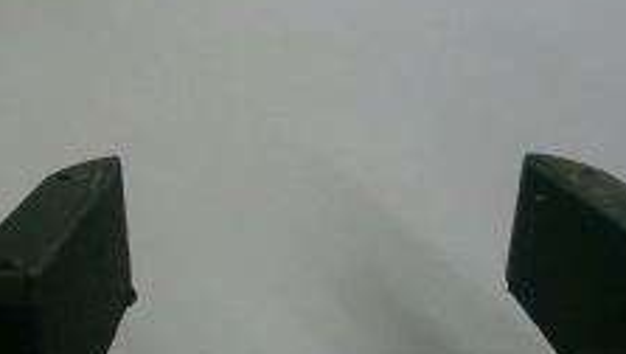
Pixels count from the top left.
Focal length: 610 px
How far does pixel 169,285 lie from the point of view of this shot, in inches? Say it as you would aloud.
seven inches

Pixel 548,203 to pixel 537,57, how far, in inches? Say it as you would aloud.
four inches

Can you tell how far pixel 537,57 is from the camera, in inches? Say it as you would aloud.
seven inches

Which of these is closer to the viewer: pixel 265,108 or pixel 467,316?
pixel 467,316

How far apart, point to point, are pixel 467,316 and pixel 169,285, in inches? Say it as you would aloud.
three inches

From this vantage point, how far off is pixel 548,203, in inches? Say it as you would aloud.
four inches

What's the distance from my viewpoint to pixel 245,192, in inches? Say it as you would aloud.
seven inches

